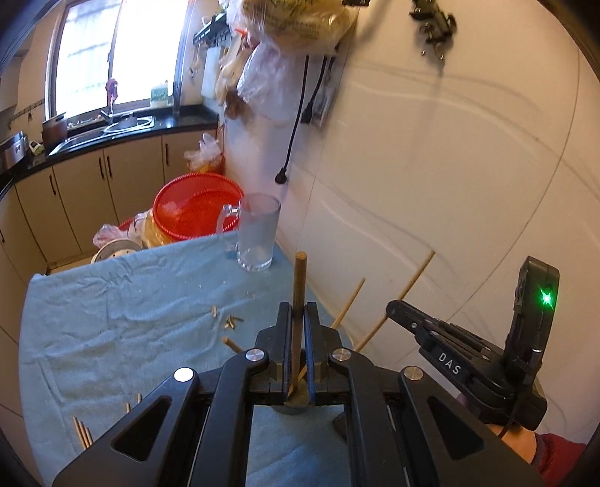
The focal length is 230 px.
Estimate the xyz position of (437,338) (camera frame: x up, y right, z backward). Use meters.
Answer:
(-0.061, 0.097, -0.130)

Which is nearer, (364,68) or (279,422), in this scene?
(279,422)

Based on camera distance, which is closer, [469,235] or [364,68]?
[469,235]

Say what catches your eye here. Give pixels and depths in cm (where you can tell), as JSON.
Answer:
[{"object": "white wall", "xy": [450, 187], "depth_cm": 29.4}, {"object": "glass mug", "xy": [259, 232]}, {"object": "blue cloth", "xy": [113, 300], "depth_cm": 34.2}, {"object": "brown chopstick", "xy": [300, 277], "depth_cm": 11.4}, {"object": "dark utensil holder", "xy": [296, 407]}, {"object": "red basin", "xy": [199, 210], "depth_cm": 84.7}]

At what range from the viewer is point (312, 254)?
0.67 meters

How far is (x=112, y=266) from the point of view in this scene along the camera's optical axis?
1.296 feet

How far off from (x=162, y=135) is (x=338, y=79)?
3.535ft

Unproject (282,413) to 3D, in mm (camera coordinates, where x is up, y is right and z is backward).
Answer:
(-250, -24, -285)

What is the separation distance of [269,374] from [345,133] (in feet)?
1.60

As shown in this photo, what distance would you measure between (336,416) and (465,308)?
0.28m

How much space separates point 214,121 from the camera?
3.763 feet

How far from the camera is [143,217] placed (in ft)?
2.34

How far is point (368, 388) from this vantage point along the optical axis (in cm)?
6.2

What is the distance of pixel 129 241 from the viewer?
0.69 m

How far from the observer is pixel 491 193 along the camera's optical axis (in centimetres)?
23.7

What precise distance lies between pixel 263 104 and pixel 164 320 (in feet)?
1.81

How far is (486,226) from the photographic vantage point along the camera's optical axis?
255 mm

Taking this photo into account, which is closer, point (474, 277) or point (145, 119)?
point (474, 277)
